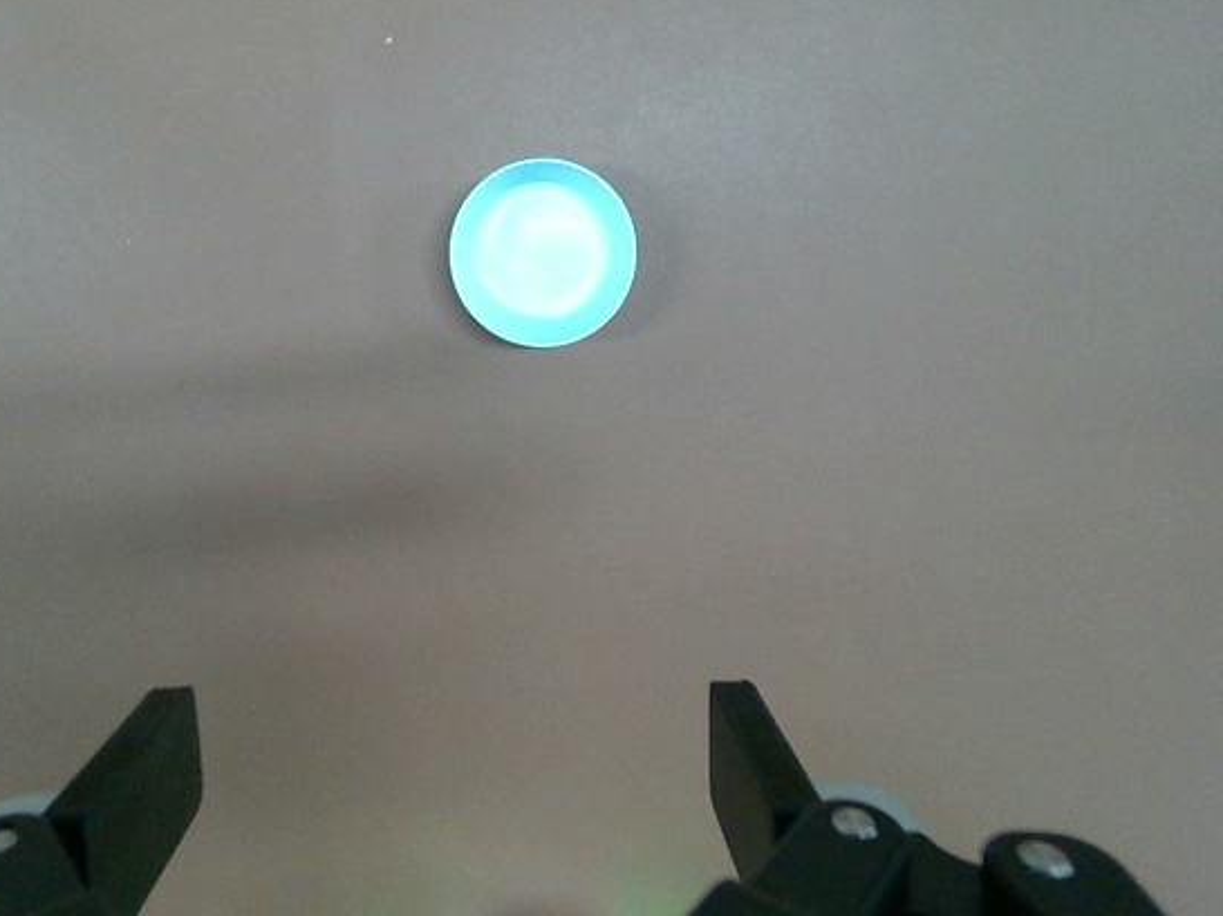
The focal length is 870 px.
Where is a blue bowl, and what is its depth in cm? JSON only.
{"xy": [545, 254], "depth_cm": 59.0}
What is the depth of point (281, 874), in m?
0.69
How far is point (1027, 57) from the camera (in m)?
0.57
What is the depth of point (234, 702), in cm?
65.8
